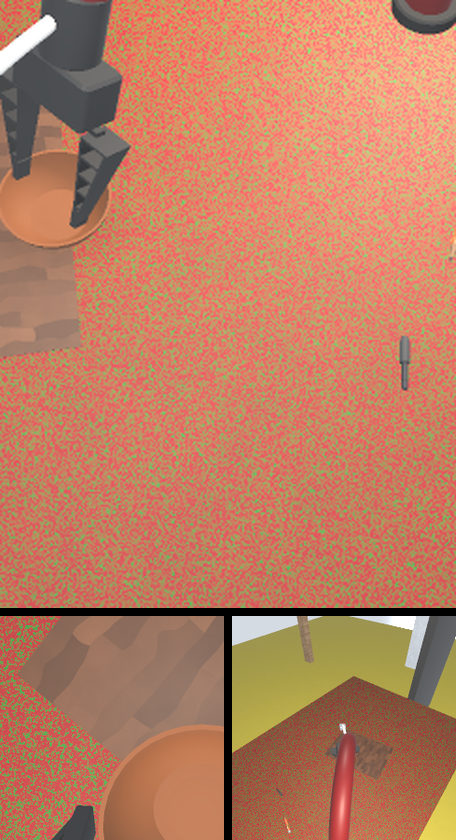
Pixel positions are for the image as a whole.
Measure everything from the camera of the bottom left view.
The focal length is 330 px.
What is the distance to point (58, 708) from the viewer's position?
0.826 feet

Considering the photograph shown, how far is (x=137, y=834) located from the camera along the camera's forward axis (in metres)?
0.228

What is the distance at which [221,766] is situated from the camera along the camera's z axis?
0.220 meters

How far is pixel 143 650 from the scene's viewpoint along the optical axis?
233 millimetres

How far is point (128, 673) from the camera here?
0.778 feet
